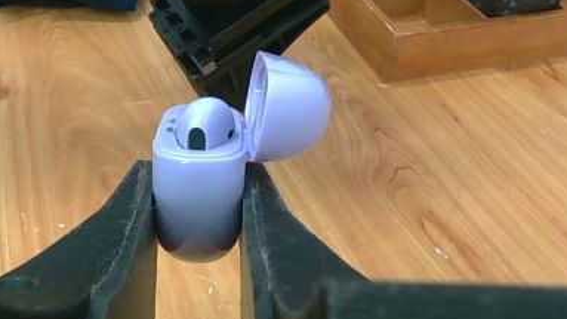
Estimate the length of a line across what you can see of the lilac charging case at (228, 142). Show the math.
Physical size ~ 4.6 cm
Opposite edges: (157, 230), (294, 63)
Size in the image = sqrt((294 - 157)**2 + (230 - 63)**2) = 216 px
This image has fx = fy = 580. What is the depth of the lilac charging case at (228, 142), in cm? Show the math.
Depth = focal length * physical size / size in the image = 580 * 4.6 / 216 = 12.4 cm
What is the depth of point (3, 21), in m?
0.52
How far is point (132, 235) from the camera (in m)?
0.10
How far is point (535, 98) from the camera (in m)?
0.47
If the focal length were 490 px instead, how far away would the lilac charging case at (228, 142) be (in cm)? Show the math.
Depth = focal length * physical size / size in the image = 490 * 4.6 / 216 = 10.4 cm
